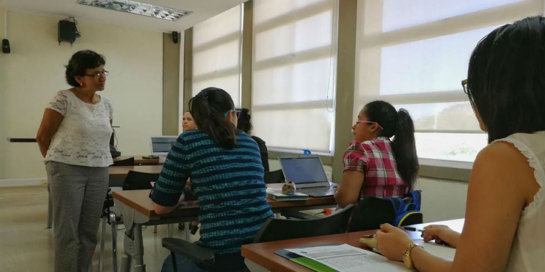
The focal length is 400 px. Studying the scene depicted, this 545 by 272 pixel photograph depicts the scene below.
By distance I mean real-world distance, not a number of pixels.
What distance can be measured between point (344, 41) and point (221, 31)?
3.12 m

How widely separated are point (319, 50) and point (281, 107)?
1.06 metres

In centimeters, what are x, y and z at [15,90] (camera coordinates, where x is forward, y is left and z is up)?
(661, 425, 75)

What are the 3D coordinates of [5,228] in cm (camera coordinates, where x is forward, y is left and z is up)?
(409, 273, -95)

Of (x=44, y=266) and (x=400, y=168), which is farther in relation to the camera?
(x=44, y=266)

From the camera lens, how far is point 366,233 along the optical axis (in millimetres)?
1371

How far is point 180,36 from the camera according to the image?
8.14 metres

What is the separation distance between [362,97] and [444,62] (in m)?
0.99

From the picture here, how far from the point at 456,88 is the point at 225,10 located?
4.01 metres

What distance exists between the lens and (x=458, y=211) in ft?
10.5

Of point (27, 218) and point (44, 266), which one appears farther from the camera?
point (27, 218)

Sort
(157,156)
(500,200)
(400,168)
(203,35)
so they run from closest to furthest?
1. (500,200)
2. (400,168)
3. (157,156)
4. (203,35)

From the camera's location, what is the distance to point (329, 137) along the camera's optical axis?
4.75m

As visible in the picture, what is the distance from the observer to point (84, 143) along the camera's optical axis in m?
2.22

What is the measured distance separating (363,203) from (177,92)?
698cm

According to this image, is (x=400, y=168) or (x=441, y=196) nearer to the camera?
(x=400, y=168)

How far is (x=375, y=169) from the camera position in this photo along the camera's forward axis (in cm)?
206

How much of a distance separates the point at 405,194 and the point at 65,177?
6.01 ft

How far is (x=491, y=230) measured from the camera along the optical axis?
65cm

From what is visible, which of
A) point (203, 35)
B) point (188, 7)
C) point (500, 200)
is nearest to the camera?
point (500, 200)

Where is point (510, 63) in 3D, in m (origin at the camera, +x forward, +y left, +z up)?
(0.68, -0.41, 0.12)

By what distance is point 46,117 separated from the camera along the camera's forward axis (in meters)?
2.16

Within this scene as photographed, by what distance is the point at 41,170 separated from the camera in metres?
6.86
